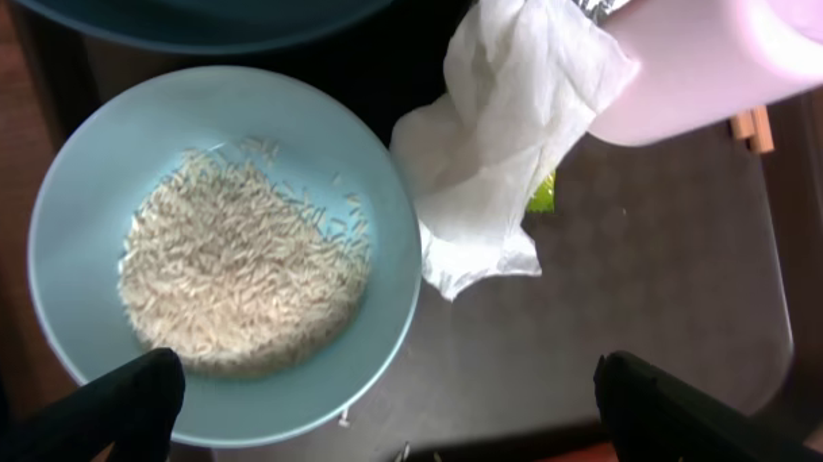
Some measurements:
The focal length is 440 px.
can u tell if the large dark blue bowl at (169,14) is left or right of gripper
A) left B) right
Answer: A) left
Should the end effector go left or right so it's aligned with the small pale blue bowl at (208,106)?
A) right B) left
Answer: B) left
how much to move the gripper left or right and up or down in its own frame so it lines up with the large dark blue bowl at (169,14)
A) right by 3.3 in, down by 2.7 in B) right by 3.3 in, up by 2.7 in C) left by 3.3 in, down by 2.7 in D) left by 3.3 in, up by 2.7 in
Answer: D) left by 3.3 in, up by 2.7 in
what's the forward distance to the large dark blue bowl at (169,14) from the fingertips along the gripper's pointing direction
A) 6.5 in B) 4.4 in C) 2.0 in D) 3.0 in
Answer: B) 4.4 in
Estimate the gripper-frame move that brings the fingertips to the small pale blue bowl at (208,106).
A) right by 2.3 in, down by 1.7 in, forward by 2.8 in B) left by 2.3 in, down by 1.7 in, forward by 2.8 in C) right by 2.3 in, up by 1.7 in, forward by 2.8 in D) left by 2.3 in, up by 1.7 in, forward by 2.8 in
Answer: D) left by 2.3 in, up by 1.7 in, forward by 2.8 in
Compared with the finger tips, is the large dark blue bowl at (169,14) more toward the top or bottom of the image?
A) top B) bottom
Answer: A) top
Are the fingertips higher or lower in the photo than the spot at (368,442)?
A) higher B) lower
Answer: A) higher
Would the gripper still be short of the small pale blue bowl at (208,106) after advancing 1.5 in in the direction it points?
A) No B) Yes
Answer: B) Yes
